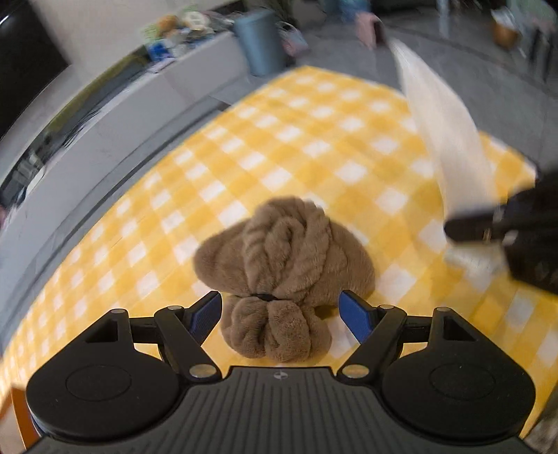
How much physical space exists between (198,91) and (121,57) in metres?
0.566

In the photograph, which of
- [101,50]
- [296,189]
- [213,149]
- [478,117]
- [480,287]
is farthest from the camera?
[101,50]

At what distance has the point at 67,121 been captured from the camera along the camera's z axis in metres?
1.093

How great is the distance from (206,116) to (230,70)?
40.2 cm

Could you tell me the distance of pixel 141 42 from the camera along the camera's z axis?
1.085 meters

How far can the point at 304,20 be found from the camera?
62.72 inches

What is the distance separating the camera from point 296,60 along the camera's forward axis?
135.3 centimetres

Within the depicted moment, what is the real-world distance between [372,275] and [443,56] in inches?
68.74

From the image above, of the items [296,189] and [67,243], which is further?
[67,243]

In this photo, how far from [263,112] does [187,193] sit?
0.525 ft

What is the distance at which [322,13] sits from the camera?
161.9 cm

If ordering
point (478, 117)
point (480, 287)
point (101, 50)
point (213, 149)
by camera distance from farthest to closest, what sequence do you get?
point (101, 50)
point (478, 117)
point (213, 149)
point (480, 287)

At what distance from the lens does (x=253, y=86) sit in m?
1.268

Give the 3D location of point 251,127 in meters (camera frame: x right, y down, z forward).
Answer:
(-0.038, -0.141, 0.331)

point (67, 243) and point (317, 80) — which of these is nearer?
point (317, 80)

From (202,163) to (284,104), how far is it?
146mm

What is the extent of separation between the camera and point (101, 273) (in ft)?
0.874

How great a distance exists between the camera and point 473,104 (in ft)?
2.707

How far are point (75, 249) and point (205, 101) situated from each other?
1.286 metres

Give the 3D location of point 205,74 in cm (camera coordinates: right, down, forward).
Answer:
(-42.6, -91.5, 126.6)

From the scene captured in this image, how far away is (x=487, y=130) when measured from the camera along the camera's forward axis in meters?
0.737

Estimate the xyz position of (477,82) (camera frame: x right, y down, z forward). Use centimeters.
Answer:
(104.6, -79.8, 91.0)

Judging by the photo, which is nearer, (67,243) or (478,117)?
(478,117)
